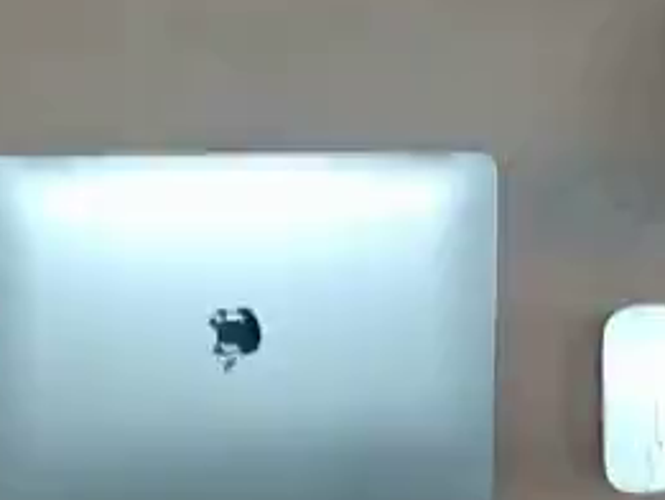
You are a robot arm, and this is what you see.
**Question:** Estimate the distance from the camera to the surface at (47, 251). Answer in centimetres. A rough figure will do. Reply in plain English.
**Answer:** In camera coordinates, the surface at (47, 251) has a depth of 57 centimeters.

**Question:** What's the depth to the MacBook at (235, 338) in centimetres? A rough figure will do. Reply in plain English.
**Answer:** The MacBook at (235, 338) appears at a camera distance of 58 centimeters.

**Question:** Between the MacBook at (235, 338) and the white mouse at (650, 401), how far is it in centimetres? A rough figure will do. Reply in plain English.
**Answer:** Measured point to point, the white mouse at (650, 401) and the MacBook at (235, 338) are 25 centimeters apart.

